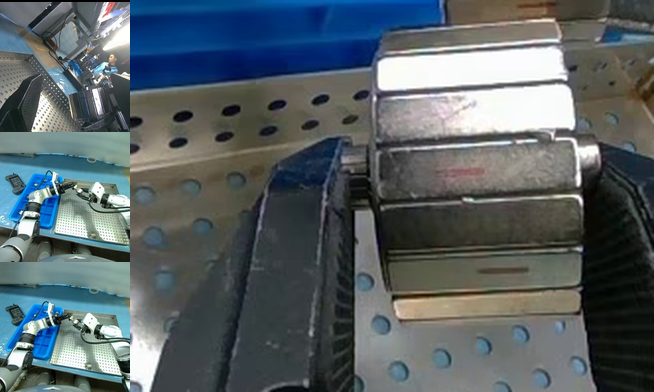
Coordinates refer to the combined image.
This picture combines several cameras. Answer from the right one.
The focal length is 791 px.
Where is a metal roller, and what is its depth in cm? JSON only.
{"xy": [473, 184], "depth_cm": 8.2}
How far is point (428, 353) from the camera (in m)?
0.237
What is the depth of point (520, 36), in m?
0.090
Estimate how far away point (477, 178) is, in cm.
8.2
